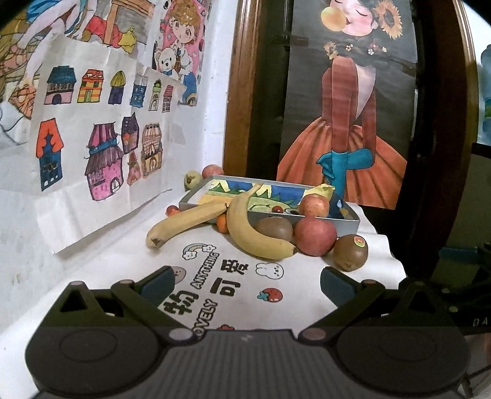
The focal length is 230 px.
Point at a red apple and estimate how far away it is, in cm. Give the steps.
Location: (312, 204)
Endpoints: (300, 203), (329, 206)
Size in the image = √((329 − 300)² + (206 − 203)²) = 29 px
Actual size ≈ 6.1 cm
Depth = focal length × actual size ÷ size in the image = 230 × 6.1 ÷ 29 = 48.4 cm
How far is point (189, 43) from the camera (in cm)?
44.2
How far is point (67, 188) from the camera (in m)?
0.22
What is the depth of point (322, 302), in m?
0.26
